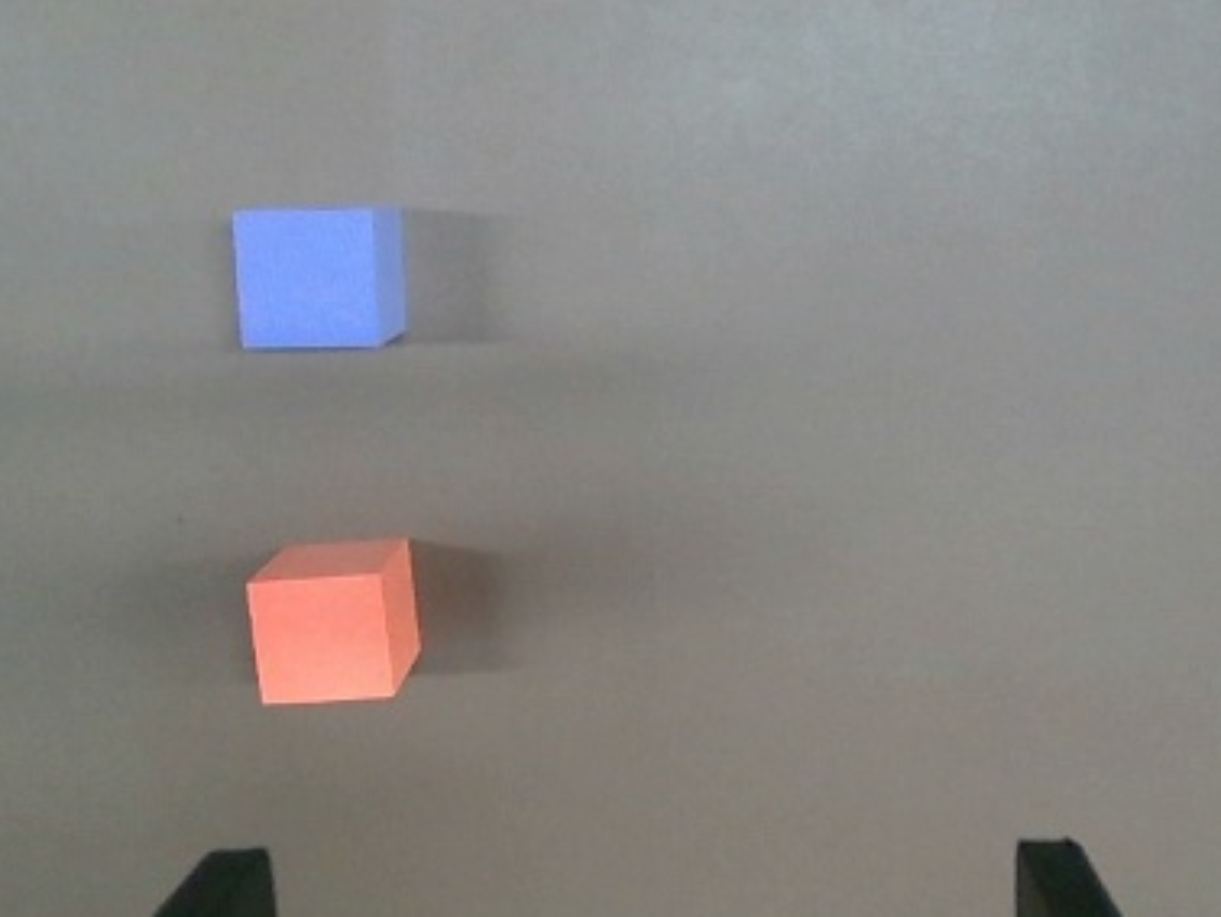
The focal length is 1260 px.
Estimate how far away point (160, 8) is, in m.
0.58
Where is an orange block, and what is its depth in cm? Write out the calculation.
Pixel: (328, 607)
Edge pixels: (254, 629), (415, 615)
Apparent span = √((415 - 254)² + (629 - 615)²) = 162 px
True span ≈ 7.3 cm
Depth = focal length · true span / apparent span = 1260 · 7.3 / 162 = 56.8 cm
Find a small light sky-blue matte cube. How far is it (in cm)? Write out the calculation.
Pixel: (315, 273)
Edge pixels: (319, 208), (319, 348)
Apparent span = 348 - 208 = 140 px
True span ≈ 6.0 cm
Depth = focal length · true span / apparent span = 1260 · 6.0 / 140 = 54.0 cm
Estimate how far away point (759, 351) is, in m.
0.62
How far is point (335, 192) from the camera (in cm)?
59.7
